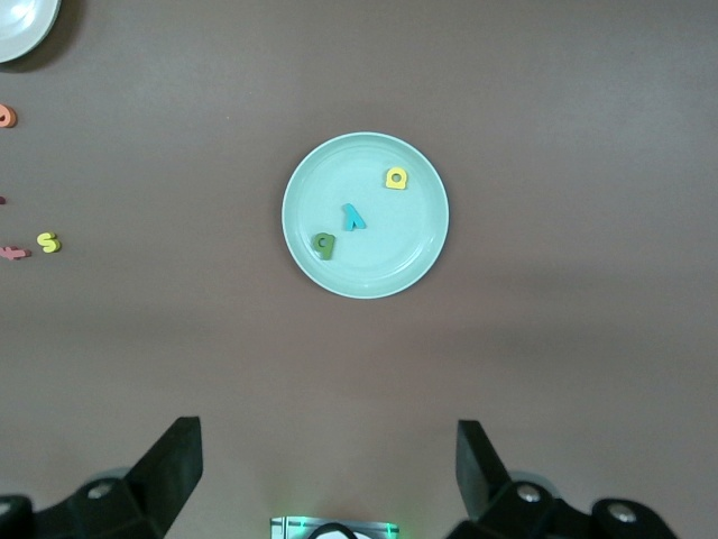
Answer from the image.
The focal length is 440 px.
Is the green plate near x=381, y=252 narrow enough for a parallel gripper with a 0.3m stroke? yes
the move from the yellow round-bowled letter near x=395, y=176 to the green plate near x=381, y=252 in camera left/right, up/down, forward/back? 0.015m left, 0.090m down, 0.026m forward
